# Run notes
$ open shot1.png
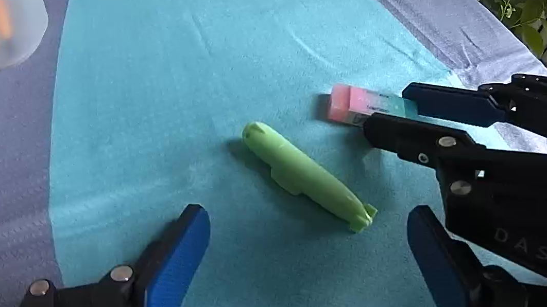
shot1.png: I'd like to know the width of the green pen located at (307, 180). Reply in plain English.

The green pen located at (307, 180): about 0.017 m.

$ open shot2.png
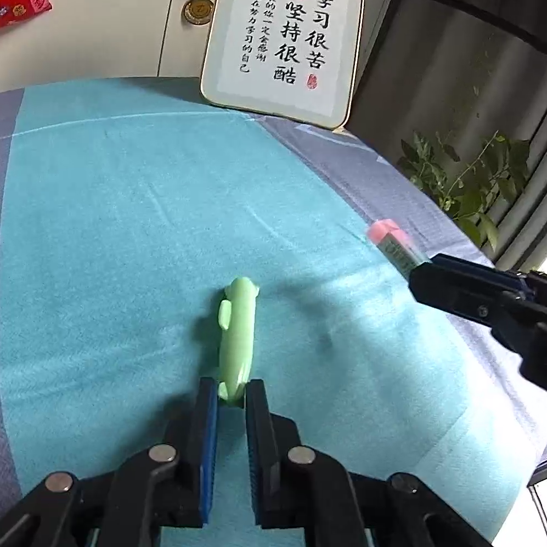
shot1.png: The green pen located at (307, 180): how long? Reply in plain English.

That's around 0.067 m.

